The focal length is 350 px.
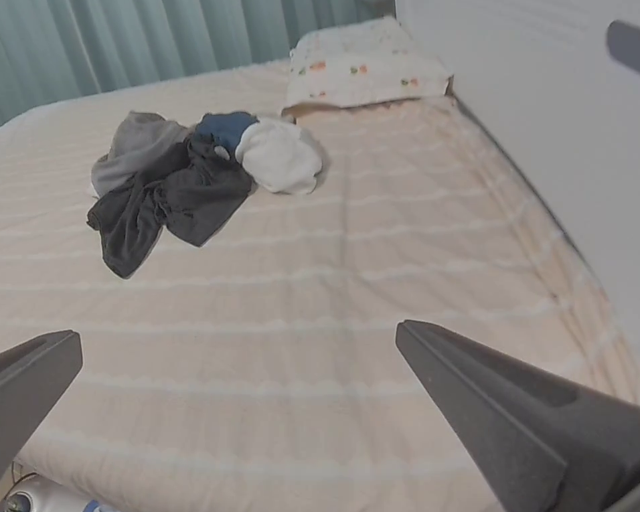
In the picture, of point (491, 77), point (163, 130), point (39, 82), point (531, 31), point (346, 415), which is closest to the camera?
point (346, 415)

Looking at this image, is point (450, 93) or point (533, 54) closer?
point (533, 54)

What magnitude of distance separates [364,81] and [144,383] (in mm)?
773

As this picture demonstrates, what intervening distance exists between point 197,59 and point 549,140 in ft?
5.593

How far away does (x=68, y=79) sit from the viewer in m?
1.559

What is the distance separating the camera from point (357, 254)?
0.486 m

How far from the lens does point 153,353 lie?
389 mm

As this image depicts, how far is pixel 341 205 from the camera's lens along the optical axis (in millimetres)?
563

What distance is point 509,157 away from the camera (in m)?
0.547

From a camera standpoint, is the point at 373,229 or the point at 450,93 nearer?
the point at 373,229

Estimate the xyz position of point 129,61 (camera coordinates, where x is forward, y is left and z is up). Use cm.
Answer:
(152.2, 104.3, 105.7)

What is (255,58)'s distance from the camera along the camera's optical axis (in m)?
1.555

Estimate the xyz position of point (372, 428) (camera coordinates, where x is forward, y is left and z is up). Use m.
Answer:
(0.325, -0.052, -0.159)

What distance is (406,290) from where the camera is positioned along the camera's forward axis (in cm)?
43.7

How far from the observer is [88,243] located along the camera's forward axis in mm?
539

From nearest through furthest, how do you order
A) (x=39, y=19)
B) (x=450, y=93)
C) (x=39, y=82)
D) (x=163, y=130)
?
(x=163, y=130), (x=450, y=93), (x=39, y=19), (x=39, y=82)

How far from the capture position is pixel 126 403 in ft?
1.127

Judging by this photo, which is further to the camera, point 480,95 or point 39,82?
point 39,82

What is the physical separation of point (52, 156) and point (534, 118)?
1.212 meters

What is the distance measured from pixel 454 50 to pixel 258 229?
1.929 feet

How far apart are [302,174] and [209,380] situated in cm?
35.7

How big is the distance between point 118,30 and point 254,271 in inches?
71.02

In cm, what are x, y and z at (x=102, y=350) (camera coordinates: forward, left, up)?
(39.0, 26.3, -13.4)
